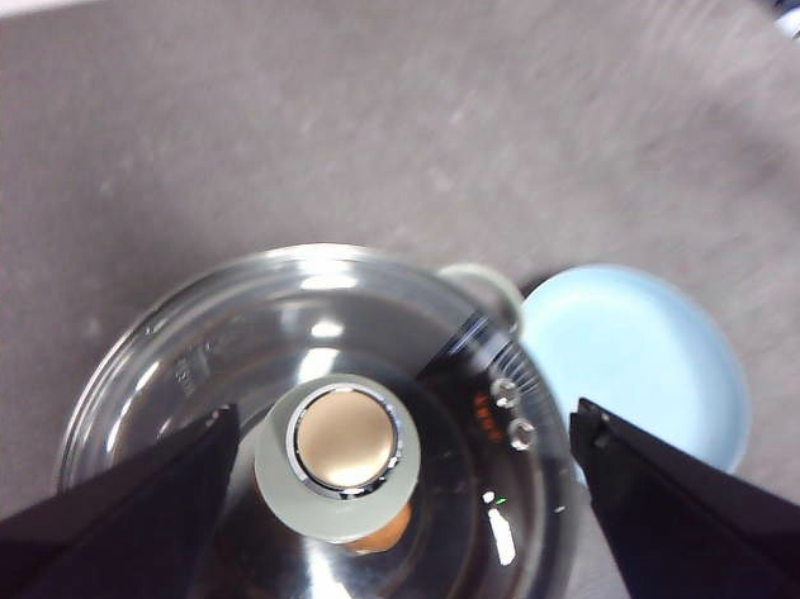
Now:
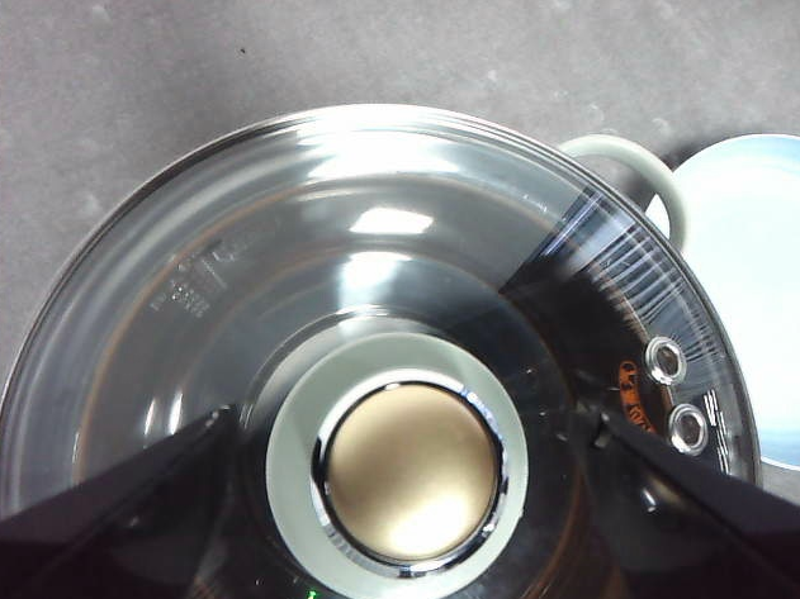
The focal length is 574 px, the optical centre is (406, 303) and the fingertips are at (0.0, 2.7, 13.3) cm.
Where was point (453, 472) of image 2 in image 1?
[370, 437]
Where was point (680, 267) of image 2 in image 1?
[514, 345]
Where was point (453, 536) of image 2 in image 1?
[370, 475]
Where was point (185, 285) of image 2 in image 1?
[185, 370]
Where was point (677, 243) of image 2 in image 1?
[519, 334]
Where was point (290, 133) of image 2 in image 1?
[262, 263]
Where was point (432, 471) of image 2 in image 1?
[358, 437]
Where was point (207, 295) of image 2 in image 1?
[197, 380]
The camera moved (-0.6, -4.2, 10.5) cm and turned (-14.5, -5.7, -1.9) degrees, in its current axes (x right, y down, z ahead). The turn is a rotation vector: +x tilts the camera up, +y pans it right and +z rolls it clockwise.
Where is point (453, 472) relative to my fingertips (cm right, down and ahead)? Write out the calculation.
Match in image 1: (370, 437)
Lens distortion: small
With the camera's turn undone = (370, 437) rotated by (14.5, 5.7, 1.9) degrees = (426, 289)
Disparity in y = 289 - 472 = -183 px
Pixels from centre = 289 - 303 = -14 px
Depth = (focal length * move down - pixels from centre * move ahead) / disparity = (574 * (-4.2) - (-14) * 10.5) / (-183) = (-2410.8 - (-147)) / (-183) = -2263.8 / (-183) = 12.4 cm
Right of the camera = (x - centre x) * depth / focal length = (453 - 406) * 12.4 / 574 = 1.0 cm
Down from the camera = (y - centre y) * depth / focal length = (472 - 303) * 12.4 / 574 = 3.7 cm
Offset = (right, down, depth) - fingertips = (1.0, 3.7, 12.4) - (0.0, 2.7, 13.3) = (1.0, 1.0, -0.9) cm
Between the fingers? yes
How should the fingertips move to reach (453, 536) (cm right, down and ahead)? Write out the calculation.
Match in image 1: (370, 475)
Lens distortion: small
With the camera's turn undone = (370, 475) rotated by (14.5, 5.7, 1.9) degrees = (425, 324)
Disparity in y = 324 - 536 = -212 px
Pixels from centre = 324 - 303 = 21 px
Depth = (focal length * move down - pixels from centre * move ahead) / disparity = (574 * (-4.2) - 21 * 10.5) / (-212) = (-2410.8 - 220.5) / (-212) = -2631.3 / (-212) = 12.4 cm
Right of the camera = (x - centre x) * depth / focal length = (453 - 406) * 12.4 / 574 = 1.0 cm
Down from the camera = (y - centre y) * depth / focal length = (536 - 303) * 12.4 / 574 = 5.0 cm
Offset = (right, down, depth) - fingertips = (1.0, 5.0, 12.4) - (0.0, 2.7, 13.3) = (1.0, 2.3, -0.9) cm
Between the fingers? no
